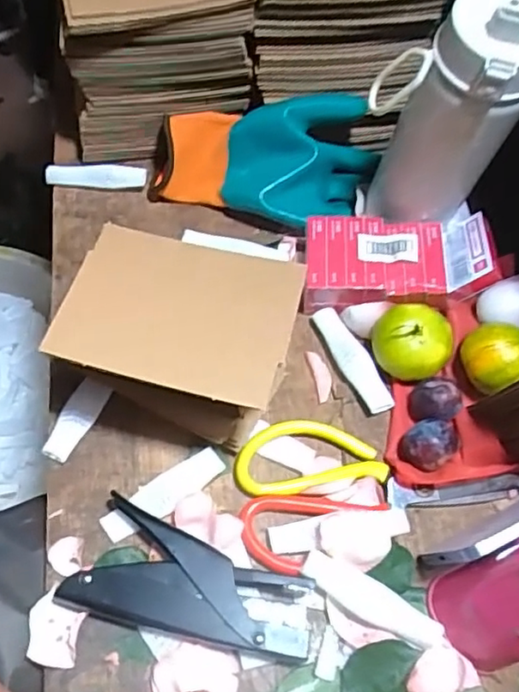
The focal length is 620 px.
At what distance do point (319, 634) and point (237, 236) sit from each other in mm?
321

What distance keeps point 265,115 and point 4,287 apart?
2.448 ft

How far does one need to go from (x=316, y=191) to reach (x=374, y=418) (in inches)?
7.73

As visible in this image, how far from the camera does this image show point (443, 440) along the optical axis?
0.414 metres

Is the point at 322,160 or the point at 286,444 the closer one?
the point at 286,444

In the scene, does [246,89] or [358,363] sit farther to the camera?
[246,89]

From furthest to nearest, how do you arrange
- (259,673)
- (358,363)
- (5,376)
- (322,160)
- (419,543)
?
(5,376), (322,160), (358,363), (419,543), (259,673)

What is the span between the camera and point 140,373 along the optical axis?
36.0 centimetres

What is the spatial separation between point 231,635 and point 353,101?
1.334 ft

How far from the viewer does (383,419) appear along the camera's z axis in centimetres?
45.3

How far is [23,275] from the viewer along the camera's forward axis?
1.078m

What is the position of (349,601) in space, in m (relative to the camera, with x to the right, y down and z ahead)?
(0.056, 0.158, 0.374)

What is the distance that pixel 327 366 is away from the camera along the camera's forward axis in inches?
18.49

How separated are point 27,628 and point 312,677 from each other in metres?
0.182

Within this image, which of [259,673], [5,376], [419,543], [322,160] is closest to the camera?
[259,673]

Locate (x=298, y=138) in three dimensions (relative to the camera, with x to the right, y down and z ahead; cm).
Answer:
(3.0, -16.2, 50.9)

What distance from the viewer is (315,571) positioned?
1.253 feet

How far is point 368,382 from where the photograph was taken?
0.454m

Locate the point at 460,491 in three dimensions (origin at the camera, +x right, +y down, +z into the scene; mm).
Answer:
(136, 100, 424)

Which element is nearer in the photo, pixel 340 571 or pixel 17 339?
pixel 340 571

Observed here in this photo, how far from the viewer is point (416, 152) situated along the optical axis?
0.452 meters

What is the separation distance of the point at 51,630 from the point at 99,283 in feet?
0.726

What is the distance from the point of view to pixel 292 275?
40.5 centimetres
